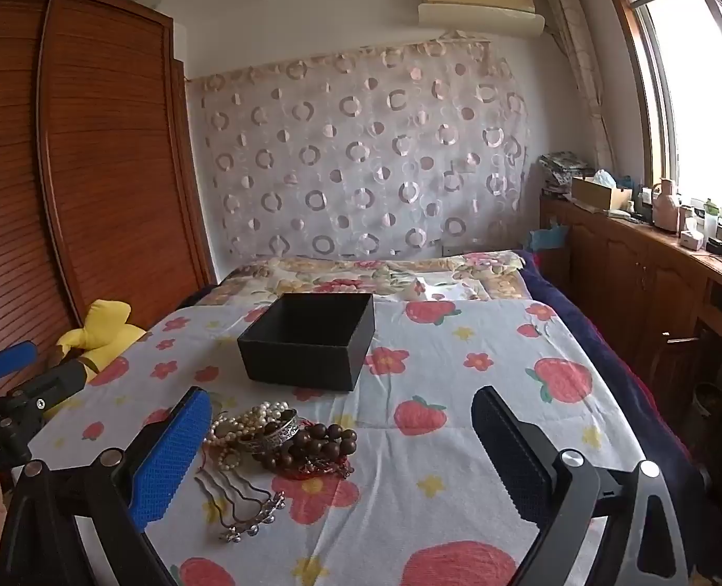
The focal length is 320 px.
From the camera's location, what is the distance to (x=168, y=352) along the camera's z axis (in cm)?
41.1

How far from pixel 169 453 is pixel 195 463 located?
0.215 meters

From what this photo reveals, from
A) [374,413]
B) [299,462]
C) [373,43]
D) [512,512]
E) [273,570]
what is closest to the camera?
[273,570]

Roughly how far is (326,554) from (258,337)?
0.254m

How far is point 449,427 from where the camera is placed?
0.258 m

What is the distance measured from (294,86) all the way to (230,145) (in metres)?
0.614

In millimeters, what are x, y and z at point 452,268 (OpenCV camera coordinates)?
(394, -104, 1334)

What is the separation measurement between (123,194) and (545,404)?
4.099 ft

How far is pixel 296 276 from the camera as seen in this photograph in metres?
1.376

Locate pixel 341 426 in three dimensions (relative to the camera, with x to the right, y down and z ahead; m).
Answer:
(-0.016, 0.121, 0.273)

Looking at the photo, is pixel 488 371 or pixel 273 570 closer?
pixel 273 570

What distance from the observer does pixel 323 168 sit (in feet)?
6.583

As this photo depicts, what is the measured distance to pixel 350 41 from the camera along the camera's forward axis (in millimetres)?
1646

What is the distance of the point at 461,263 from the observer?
53.62 inches

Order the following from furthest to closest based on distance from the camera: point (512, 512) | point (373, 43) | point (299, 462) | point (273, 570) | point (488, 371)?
point (373, 43) > point (488, 371) > point (299, 462) > point (512, 512) > point (273, 570)

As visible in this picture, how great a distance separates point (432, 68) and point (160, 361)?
215.0 cm

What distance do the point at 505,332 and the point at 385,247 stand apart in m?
1.841

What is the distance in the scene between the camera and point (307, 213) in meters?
2.137

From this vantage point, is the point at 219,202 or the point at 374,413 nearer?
the point at 374,413

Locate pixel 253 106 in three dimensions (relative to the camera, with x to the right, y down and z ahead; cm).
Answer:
(-71.4, -129.3, 184.8)

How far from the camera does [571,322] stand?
844mm

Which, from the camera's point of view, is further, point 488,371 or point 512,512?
point 488,371

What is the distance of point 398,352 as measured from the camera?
374mm
